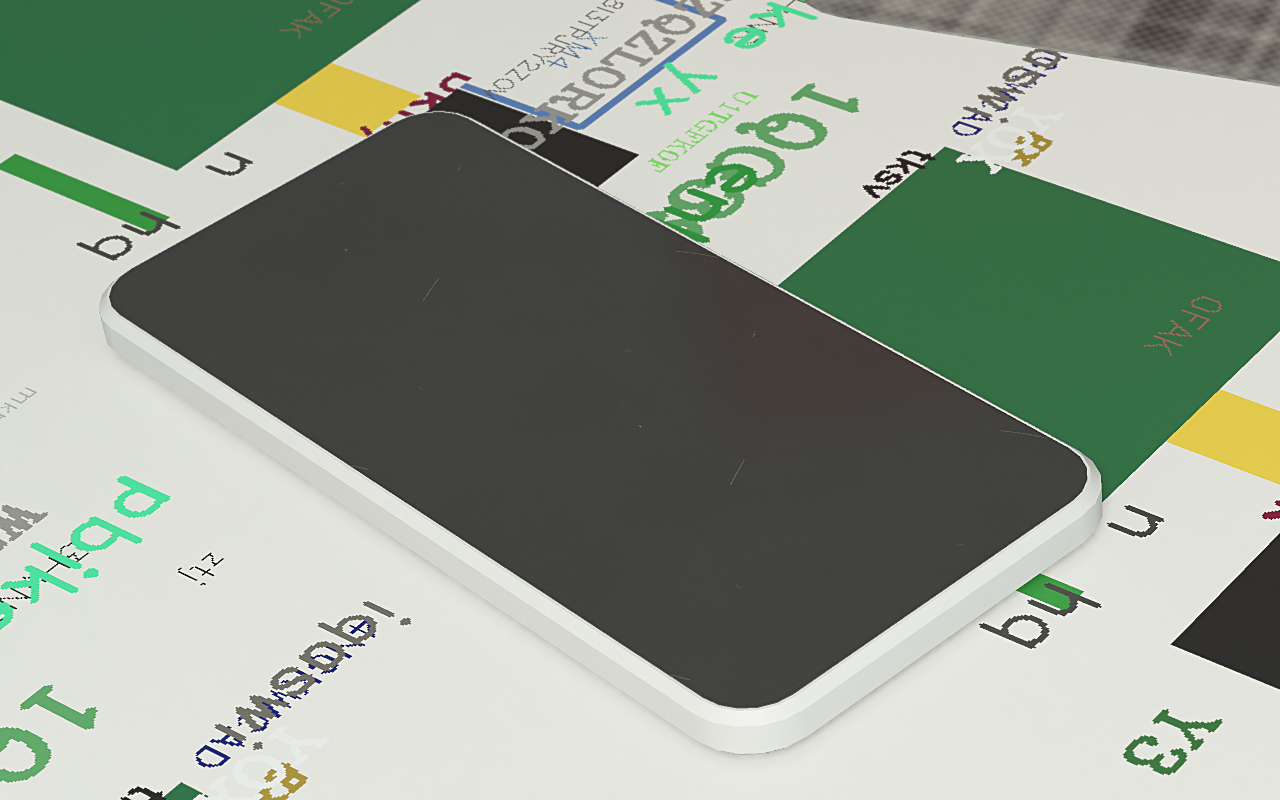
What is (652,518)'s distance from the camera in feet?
1.857

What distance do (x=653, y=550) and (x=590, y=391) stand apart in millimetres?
40

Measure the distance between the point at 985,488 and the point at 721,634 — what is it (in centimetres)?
4.8

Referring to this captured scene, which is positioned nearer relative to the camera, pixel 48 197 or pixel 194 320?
pixel 194 320

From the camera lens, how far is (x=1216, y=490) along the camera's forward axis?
1.874 feet

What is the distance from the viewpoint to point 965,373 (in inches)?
23.61

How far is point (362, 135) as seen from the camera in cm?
67.1

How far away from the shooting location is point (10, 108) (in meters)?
0.689

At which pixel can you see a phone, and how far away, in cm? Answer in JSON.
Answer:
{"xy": [606, 426], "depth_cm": 58.5}

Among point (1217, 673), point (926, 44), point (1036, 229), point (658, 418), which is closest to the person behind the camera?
point (1217, 673)

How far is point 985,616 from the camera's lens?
554 mm

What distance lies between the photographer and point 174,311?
0.620 meters

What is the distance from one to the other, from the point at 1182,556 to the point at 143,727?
0.492ft

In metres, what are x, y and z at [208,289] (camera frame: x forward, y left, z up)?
(0.624, 0.069, 0.018)

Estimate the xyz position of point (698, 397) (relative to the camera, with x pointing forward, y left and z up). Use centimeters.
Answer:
(58.8, -0.9, 0.0)

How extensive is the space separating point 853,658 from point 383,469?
0.277ft

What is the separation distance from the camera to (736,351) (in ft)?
1.956

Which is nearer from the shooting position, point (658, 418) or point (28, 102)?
point (658, 418)
